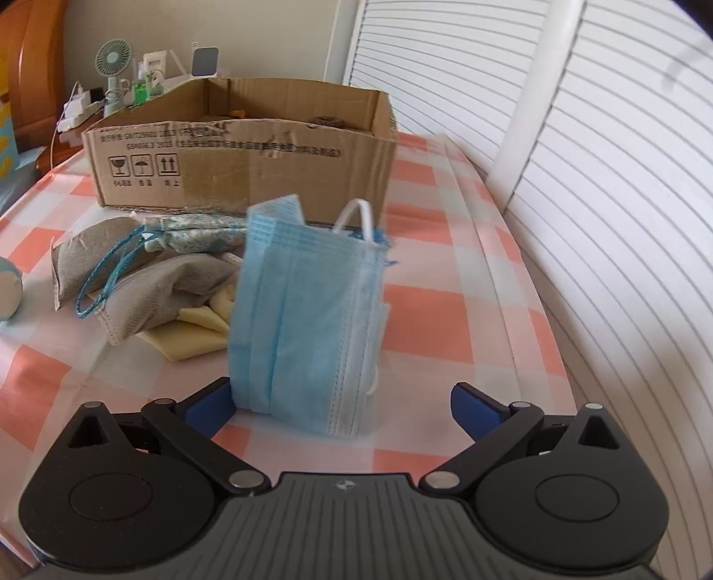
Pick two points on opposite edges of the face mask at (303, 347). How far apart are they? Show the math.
Actual size ≈ 8.5 cm
Edges: (292, 424), (322, 229)
Size in pixels = √((322 − 292)² + (424 − 229)²) = 197 px
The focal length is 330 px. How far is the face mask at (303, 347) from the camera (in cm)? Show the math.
Depth = focal length × actual size ÷ size in pixels = 330 × 8.5 ÷ 197 = 14.2 cm
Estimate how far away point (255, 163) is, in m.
0.209
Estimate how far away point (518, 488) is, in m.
0.048
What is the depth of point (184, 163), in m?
0.207
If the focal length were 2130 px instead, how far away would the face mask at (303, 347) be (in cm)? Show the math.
Depth = focal length × actual size ÷ size in pixels = 2130 × 8.5 ÷ 197 = 91.9 cm
